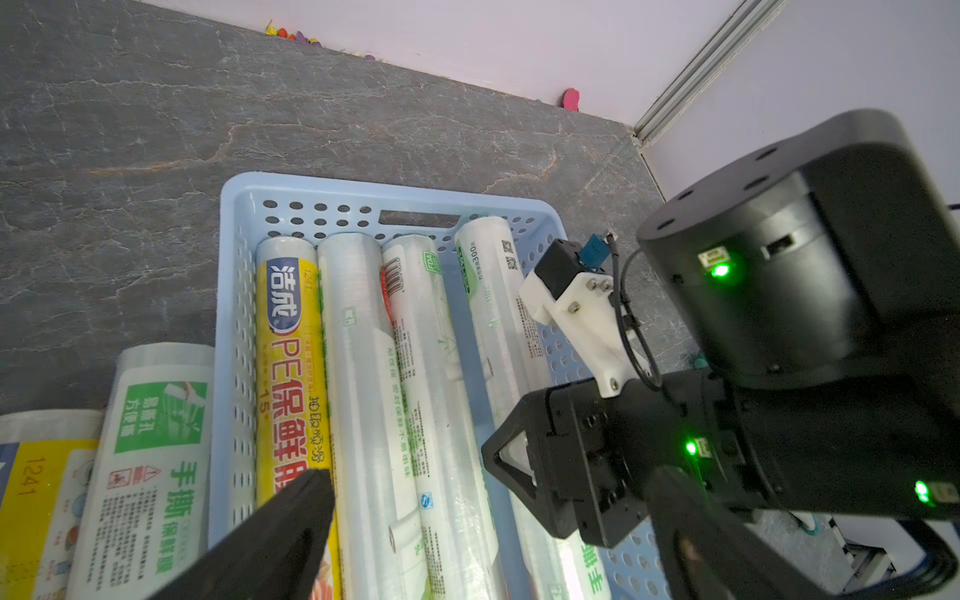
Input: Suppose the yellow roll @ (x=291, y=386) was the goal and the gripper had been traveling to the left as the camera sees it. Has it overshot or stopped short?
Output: Stopped short
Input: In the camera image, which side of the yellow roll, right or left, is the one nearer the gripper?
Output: Right
